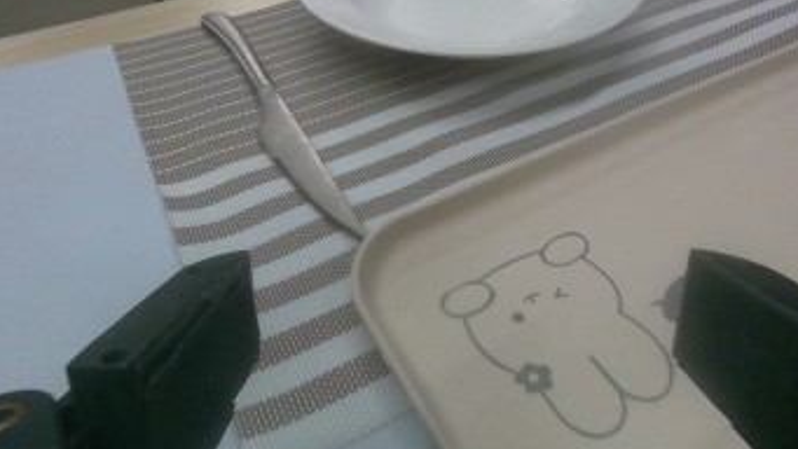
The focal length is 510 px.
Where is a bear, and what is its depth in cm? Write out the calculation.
Pixel: (553, 330)
Edge pixels: (506, 263), (624, 425)
Span in the image = sqrt((624 - 506)^2 + (425 - 263)^2) = 200 px
Real span: about 7.1 cm
Distance from the camera = focal length * real span / span in the image = 510 * 7.1 / 200 = 18.1 cm
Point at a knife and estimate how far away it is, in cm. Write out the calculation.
Pixel: (279, 132)
Edge pixels: (262, 139), (293, 118)
Span in the image = sqrt((293 - 262)^2 + (139 - 118)^2) = 37 px
Real span: about 1.9 cm
Distance from the camera = focal length * real span / span in the image = 510 * 1.9 / 37 = 26.2 cm
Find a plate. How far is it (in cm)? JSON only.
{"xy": [466, 10], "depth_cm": 32.8}
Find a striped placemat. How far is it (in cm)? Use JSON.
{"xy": [417, 120], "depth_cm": 26.5}
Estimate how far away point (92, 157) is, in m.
0.251
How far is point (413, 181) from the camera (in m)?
0.236
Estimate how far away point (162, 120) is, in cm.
26.9
